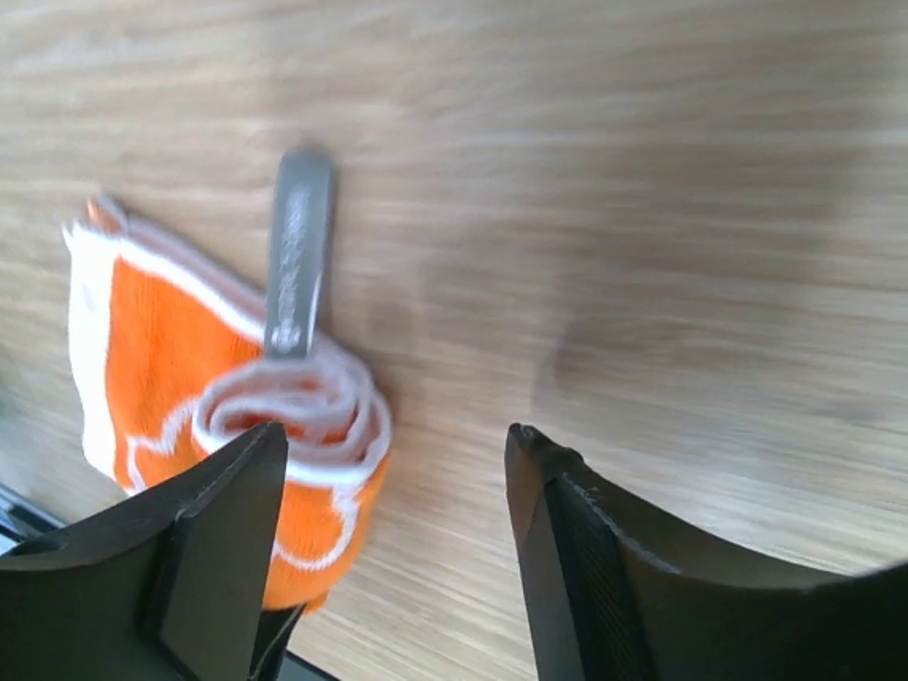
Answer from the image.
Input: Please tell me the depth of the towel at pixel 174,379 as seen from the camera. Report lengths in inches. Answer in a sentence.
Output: From the viewpoint of this photo, the towel at pixel 174,379 is 8.6 inches away.
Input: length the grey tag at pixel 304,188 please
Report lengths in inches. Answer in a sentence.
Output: The longest side of the grey tag at pixel 304,188 is approximately 2.3 inches.
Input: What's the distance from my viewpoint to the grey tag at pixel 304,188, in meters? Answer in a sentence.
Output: The distance from the camera to the grey tag at pixel 304,188 is 0.156 meters.
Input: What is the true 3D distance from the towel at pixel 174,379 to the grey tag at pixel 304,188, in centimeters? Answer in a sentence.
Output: The vector from the towel at pixel 174,379 to the grey tag at pixel 304,188 has a length of 9.7 centimeters.
